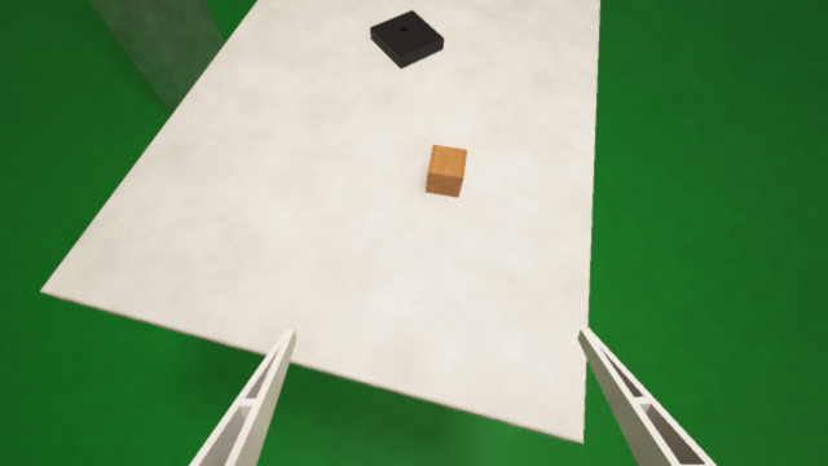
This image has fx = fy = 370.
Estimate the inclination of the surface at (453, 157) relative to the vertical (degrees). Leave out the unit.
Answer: 90
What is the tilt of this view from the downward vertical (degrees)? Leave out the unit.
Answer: 27
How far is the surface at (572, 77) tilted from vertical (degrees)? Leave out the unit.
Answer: 90
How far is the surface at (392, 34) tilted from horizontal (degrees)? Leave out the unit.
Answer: 0
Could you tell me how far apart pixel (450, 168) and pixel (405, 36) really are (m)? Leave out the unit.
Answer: 0.243
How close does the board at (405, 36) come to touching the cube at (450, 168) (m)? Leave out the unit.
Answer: 0.166
